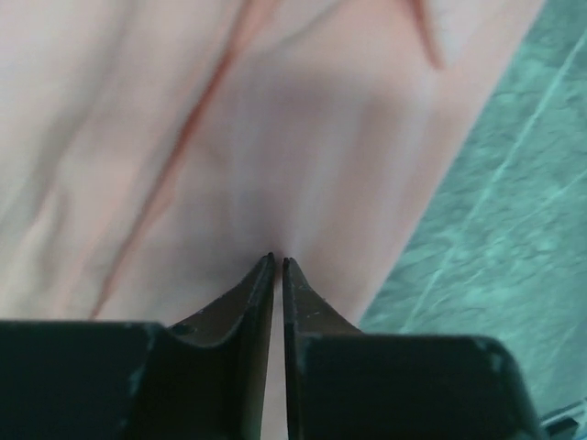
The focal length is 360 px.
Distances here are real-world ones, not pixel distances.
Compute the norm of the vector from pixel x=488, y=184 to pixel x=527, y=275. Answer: About 4.0 inches.
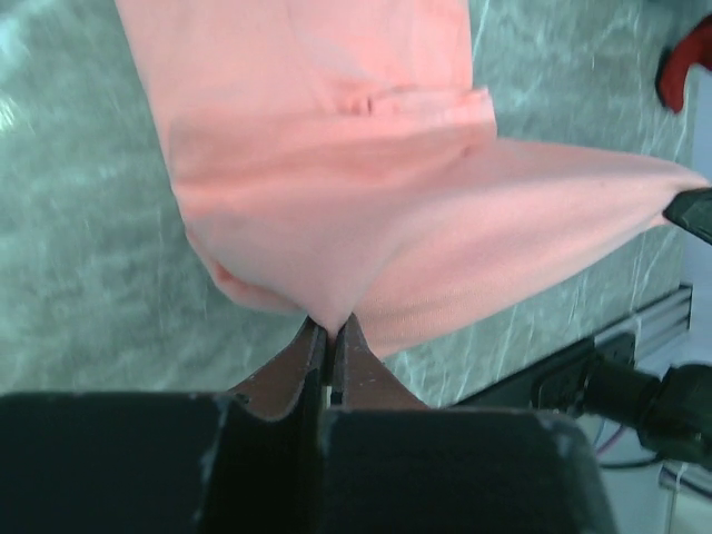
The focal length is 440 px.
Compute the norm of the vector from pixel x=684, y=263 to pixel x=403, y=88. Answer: About 22.8 inches.
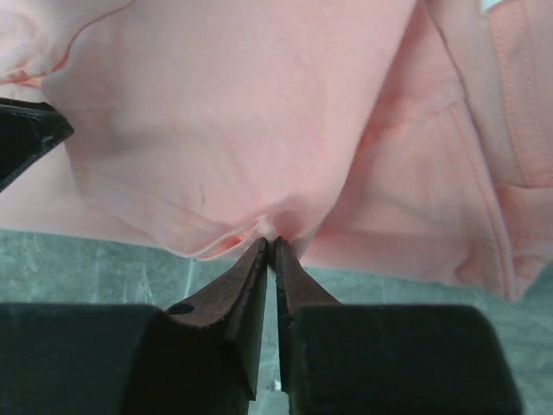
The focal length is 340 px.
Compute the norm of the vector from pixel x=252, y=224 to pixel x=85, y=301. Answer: About 7.6 inches.
